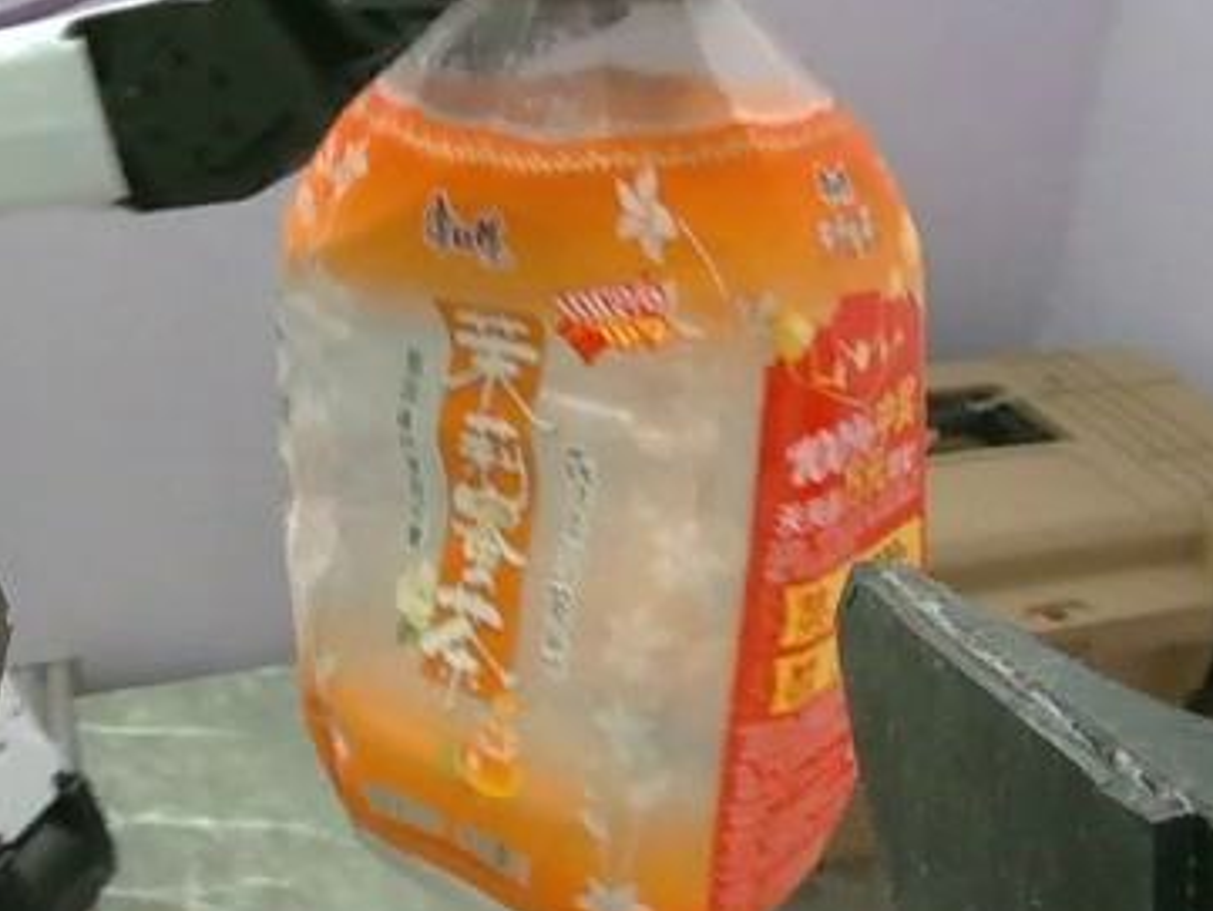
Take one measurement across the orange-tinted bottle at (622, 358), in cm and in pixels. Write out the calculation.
Real span ≈ 10.9 cm
Edge pixels: (280, 358), (922, 358)
Span in the image = 922 - 280 = 642 px
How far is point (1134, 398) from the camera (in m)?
0.884
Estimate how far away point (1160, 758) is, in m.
0.091
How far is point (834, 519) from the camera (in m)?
0.218
